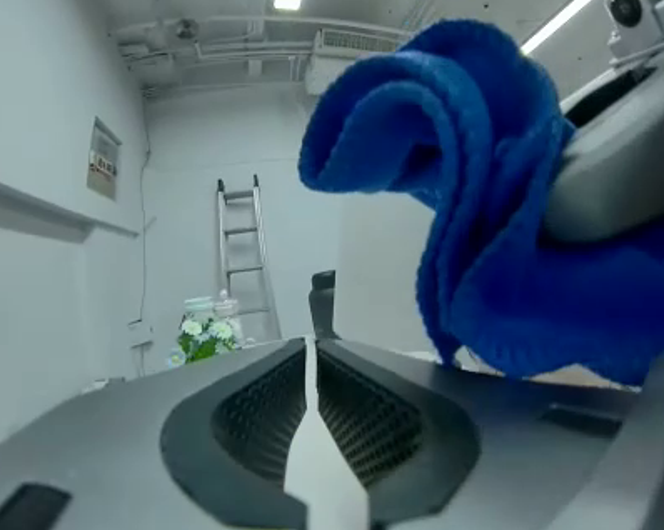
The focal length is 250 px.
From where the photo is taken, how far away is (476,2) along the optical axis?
1736 millimetres

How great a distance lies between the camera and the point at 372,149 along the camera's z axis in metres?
0.073

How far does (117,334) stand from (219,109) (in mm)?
2381

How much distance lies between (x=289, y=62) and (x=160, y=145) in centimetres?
176.5

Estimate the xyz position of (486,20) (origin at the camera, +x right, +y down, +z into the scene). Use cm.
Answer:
(206.5, -294.2, 199.9)

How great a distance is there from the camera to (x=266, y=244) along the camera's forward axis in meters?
2.364

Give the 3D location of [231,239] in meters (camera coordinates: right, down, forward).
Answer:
(-0.954, -0.226, 2.267)

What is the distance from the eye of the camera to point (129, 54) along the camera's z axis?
4.349 feet

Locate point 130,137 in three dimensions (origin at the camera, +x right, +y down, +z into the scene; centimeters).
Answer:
(-186.4, -110.9, 171.2)

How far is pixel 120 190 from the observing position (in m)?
1.628

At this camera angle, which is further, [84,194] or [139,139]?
[139,139]

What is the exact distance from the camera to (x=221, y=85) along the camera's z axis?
2121mm

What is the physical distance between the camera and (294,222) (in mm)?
2445

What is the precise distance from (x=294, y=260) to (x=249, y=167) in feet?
3.470

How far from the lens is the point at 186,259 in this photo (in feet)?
7.100

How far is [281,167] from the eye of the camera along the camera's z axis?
2411 mm

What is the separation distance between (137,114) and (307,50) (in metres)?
1.872

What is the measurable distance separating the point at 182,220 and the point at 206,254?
40.3 centimetres

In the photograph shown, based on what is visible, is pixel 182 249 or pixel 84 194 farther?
pixel 182 249

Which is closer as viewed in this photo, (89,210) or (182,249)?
(89,210)

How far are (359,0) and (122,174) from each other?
110.23 inches
